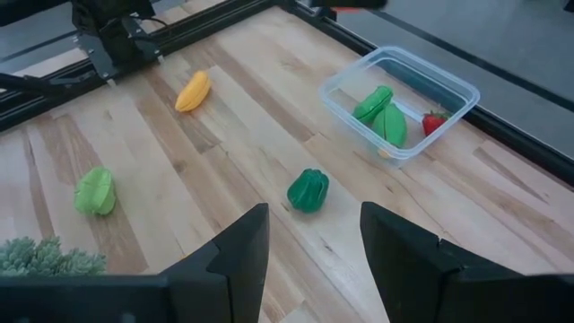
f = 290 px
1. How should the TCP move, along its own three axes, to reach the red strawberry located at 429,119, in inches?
It's 7.6 inches right, 1.3 inches down and 12.7 inches forward.
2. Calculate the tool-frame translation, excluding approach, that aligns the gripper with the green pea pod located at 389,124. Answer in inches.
Aligning the claw with the green pea pod located at 389,124 in the end effector's frame takes 5.0 inches right and 1.3 inches down.
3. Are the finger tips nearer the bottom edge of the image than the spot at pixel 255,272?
No.
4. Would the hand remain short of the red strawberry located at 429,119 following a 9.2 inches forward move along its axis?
yes
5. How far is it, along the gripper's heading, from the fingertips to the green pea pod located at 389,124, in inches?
Close to 11.6 inches.
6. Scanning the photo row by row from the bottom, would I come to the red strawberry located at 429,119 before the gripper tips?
No.
